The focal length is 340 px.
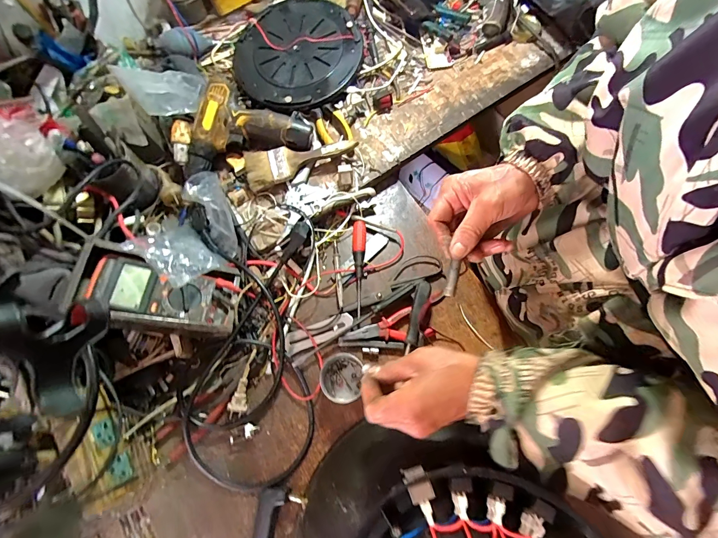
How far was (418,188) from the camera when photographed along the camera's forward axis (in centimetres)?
145.7

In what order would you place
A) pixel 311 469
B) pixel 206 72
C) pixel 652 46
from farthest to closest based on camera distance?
pixel 206 72 > pixel 311 469 > pixel 652 46

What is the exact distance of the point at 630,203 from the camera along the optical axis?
228 mm

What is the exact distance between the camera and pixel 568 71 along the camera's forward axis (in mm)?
378

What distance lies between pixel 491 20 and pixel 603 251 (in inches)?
23.57

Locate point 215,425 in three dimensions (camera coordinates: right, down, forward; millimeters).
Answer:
(-209, 228, 500)

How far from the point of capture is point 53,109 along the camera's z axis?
1.987 feet

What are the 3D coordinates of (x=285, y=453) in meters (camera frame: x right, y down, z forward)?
(-0.106, 0.265, 0.492)

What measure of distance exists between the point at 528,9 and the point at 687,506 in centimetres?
87.3

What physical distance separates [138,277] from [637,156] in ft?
1.841

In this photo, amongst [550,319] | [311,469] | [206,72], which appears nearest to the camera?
[550,319]

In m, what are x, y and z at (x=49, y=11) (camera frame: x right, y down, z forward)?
(-0.547, -0.456, 0.606)

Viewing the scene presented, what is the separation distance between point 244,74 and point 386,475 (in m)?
0.715

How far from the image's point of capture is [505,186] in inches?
13.38

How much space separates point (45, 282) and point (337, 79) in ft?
1.856

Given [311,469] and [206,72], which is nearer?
[311,469]

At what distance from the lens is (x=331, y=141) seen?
2.000ft

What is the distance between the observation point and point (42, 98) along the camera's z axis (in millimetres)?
582

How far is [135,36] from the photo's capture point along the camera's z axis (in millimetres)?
785

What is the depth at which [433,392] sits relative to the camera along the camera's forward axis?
0.314 m

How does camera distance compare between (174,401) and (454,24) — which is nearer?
(174,401)

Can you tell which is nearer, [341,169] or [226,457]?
[226,457]

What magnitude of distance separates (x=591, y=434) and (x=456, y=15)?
810 mm
